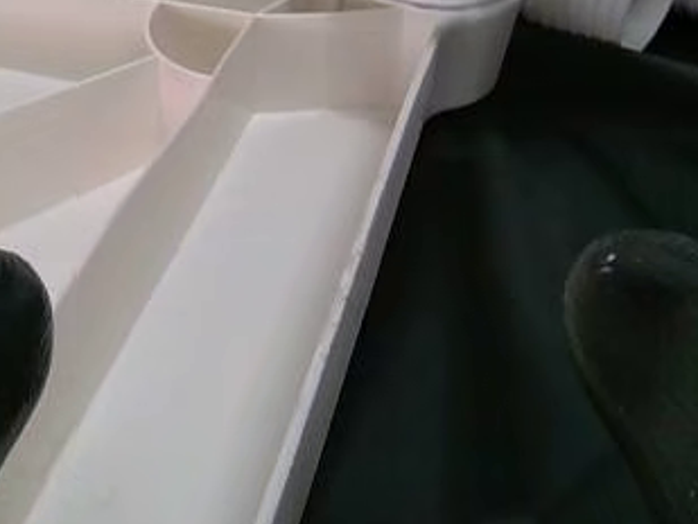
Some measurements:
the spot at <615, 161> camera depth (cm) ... 28.1
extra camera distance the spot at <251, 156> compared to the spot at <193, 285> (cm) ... 4.1
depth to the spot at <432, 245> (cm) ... 24.5
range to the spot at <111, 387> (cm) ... 18.5
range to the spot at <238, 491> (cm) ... 17.0
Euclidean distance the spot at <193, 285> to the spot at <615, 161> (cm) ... 13.9
